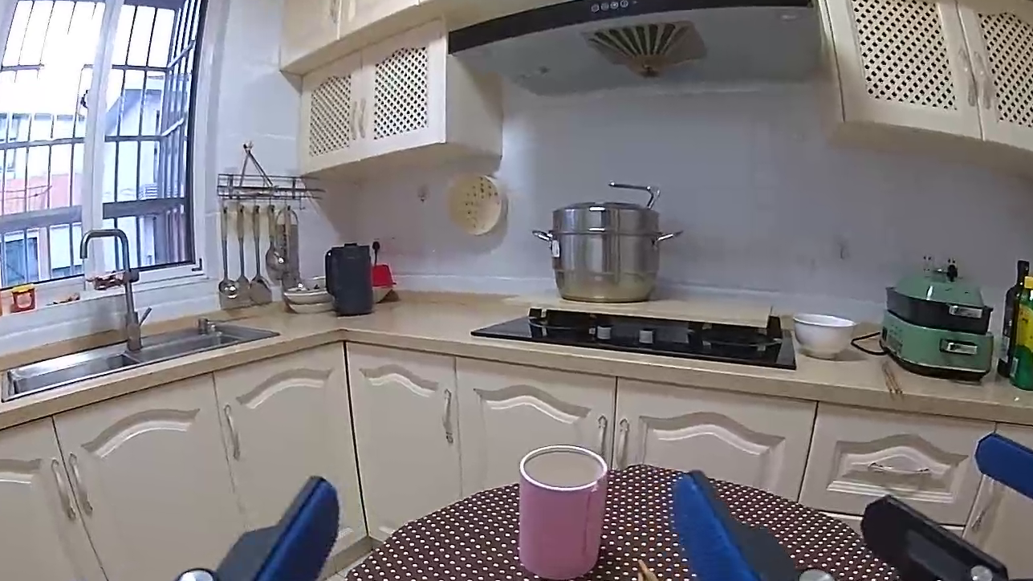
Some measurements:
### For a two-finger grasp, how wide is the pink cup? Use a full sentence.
From the image, the width of the pink cup is estimated at 78mm.

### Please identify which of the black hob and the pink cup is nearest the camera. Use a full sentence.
Out of the black hob and the pink cup, closest to the camera is the pink cup.

